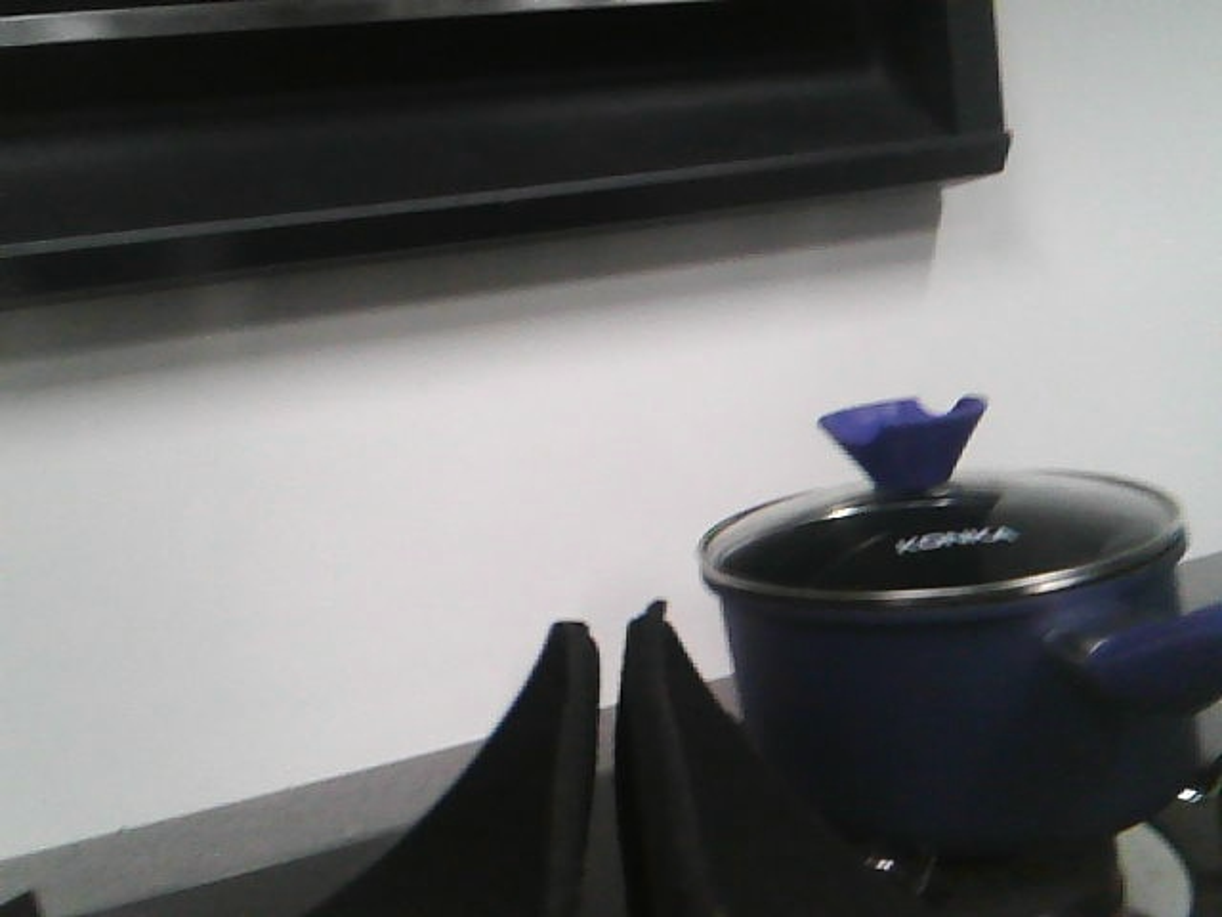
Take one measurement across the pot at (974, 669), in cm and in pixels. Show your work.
Physical span ≈ 16.1 cm
Opposite edges: (909, 400), (1033, 847)
Span in pixels = √((1033 - 909)² + (847 - 400)²) = 464 px
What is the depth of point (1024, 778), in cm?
27.5
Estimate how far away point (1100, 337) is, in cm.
67.5
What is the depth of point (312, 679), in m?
0.57
